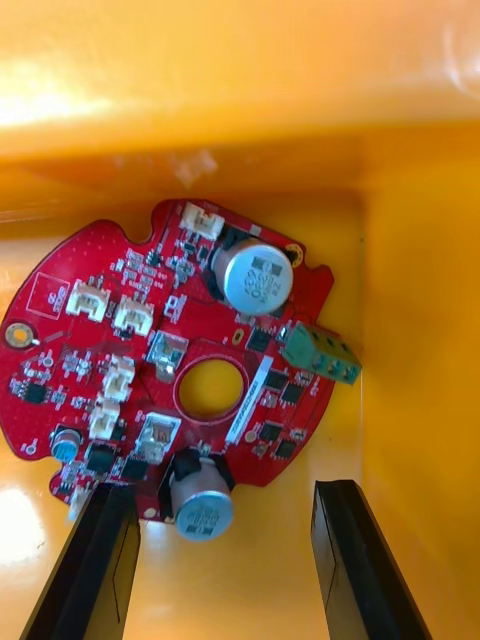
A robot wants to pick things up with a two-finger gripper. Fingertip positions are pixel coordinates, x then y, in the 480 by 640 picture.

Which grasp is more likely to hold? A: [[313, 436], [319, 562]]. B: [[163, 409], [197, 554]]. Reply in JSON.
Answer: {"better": "B", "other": "misses"}

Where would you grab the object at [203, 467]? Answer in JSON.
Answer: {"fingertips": [[127, 508], [266, 458]]}

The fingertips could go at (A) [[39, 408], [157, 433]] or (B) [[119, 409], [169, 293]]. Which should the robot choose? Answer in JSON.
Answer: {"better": "A", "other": "finger_hits_object"}

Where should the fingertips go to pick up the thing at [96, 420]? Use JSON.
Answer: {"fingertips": [[52, 378], [164, 407]]}

